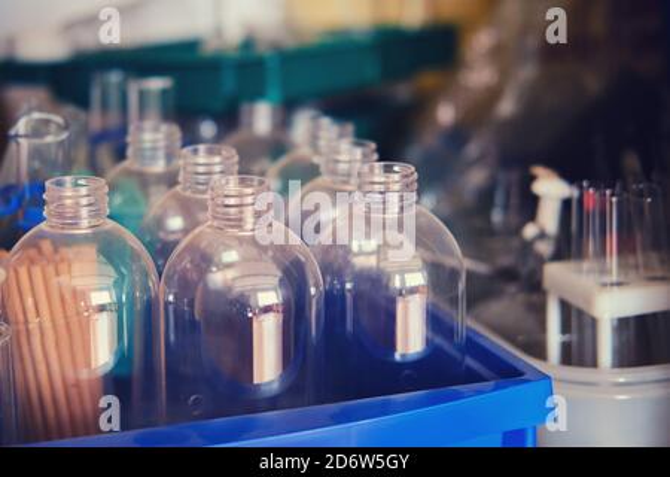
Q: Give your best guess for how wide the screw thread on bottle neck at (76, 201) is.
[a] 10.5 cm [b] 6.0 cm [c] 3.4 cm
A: c
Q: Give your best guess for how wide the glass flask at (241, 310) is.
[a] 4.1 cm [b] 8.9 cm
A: b
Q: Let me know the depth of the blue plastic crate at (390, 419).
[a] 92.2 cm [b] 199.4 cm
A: a
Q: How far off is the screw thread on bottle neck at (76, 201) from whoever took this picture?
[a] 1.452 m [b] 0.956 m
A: b
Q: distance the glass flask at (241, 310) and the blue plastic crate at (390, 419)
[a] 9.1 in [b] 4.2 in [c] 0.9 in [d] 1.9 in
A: b
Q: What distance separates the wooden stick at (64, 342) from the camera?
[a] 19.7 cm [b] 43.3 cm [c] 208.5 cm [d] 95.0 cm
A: d
